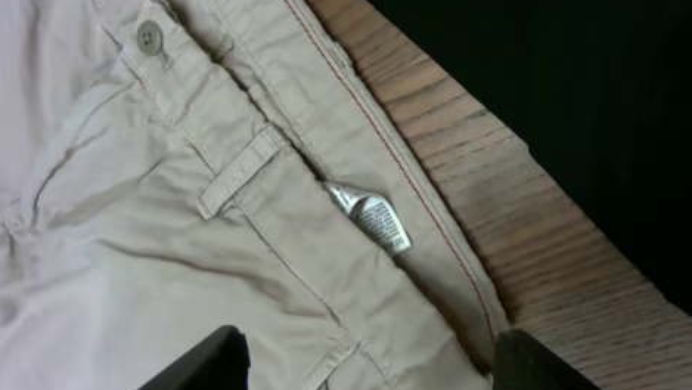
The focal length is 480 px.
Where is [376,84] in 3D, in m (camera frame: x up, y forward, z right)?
(0.048, 0.205, 0.014)

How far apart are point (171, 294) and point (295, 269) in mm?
77

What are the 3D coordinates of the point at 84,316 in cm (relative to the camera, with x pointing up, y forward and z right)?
(-7.2, 29.0, -15.3)

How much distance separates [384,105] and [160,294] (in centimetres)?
15.8

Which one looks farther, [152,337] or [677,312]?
[152,337]

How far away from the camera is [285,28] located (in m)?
0.219

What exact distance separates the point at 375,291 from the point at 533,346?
0.429 feet

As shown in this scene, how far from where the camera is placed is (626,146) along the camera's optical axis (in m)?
0.159

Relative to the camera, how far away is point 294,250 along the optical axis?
0.227 m

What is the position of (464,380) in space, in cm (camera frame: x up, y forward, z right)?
(-7.7, 19.8, 4.9)

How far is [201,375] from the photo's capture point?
7.4cm

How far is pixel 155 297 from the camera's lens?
26.4 cm

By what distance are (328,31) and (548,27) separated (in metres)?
0.094

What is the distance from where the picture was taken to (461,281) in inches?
7.83

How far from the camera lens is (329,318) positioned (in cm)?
22.3

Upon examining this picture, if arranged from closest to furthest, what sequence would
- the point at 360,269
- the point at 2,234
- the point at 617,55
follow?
the point at 617,55 → the point at 360,269 → the point at 2,234

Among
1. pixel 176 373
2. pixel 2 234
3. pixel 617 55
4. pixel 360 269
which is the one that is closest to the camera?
pixel 176 373

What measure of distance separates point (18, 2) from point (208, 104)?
146mm

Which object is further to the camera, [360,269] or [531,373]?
[360,269]

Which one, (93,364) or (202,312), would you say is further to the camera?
(93,364)

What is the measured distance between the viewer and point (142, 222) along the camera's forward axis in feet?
0.858

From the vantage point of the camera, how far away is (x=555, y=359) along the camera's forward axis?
0.077m

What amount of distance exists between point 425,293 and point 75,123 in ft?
0.702
